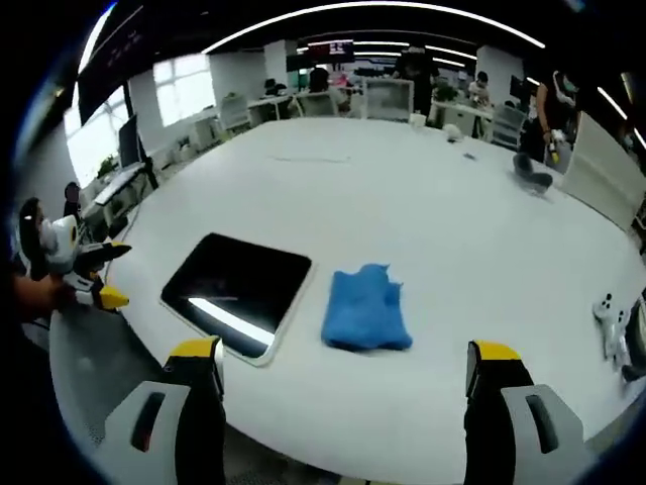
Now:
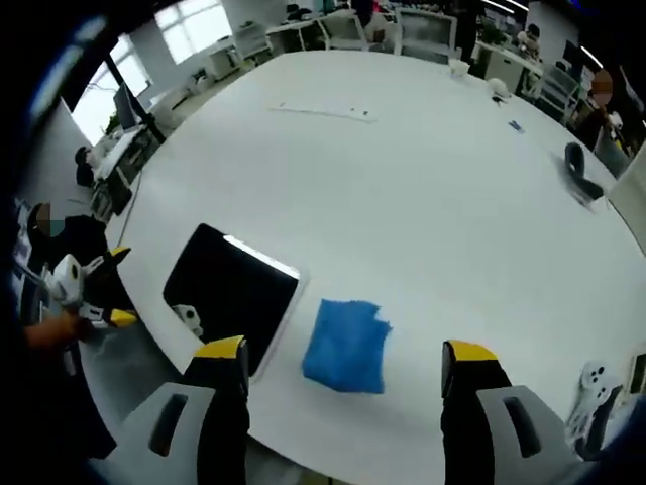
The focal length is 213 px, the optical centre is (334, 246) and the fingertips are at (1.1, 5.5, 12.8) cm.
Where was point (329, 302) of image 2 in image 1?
[342, 273]
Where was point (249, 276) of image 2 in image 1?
[261, 265]
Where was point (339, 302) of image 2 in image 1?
[351, 274]
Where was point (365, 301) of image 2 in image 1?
[374, 263]
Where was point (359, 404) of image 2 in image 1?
[387, 364]
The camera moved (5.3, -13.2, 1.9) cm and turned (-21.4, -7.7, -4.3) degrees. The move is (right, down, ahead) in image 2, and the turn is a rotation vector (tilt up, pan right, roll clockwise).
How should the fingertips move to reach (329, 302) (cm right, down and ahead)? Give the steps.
Same point in image 1: (342, 273)
Lens distortion: small
Without the rotation = (342, 273) rotated by (21.4, 7.7, 4.3) degrees = (373, 194)
Parallax in y = 194 - 302 = -108 px
Pixels from centre = 194 - 246 = -52 px
Depth = (focal length * move down - pixels from centre * move ahead) / parallax = (213 * (-13.2) - (-52) * 1.9) / (-108) = (-2811.6 - (-98.8)) / (-108) = -2712.8 / (-108) = 25.1 cm
Right of the camera = (x - centre x) * depth / focal length = (329 - 334) * 25.1 / 213 = -0.6 cm
Down from the camera = (y - centre y) * depth / focal length = (302 - 246) * 25.1 / 213 = 6.6 cm
From the fingertips = (right, down, depth) - fingertips = (-0.6, 6.6, 25.1) - (1.1, 5.5, 12.8) = (-1.7, 1.1, 12.3) cm
Between the fingers? no
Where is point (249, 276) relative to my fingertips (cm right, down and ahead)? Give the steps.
Same point in image 1: (261, 265)
Lens distortion: small
Without the rotation = (261, 265) rotated by (21.4, 7.7, 4.3) degrees = (292, 180)
Parallax in y = 180 - 276 = -96 px
Pixels from centre = 180 - 246 = -66 px
Depth = (focal length * move down - pixels from centre * move ahead) / parallax = (213 * (-13.2) - (-66) * 1.9) / (-96) = (-2811.6 - (-125.4)) / (-96) = -2686.2 / (-96) = 28.0 cm
Right of the camera ≈ -11.9 cm
Down from the camera ≈ 4.1 cm
From the fingertips = (right, down, depth) - fingertips = (-11.9, 4.1, 28.0) - (1.1, 5.5, 12.8) = (-13.0, -1.4, 15.2) cm
Between the fingers? no
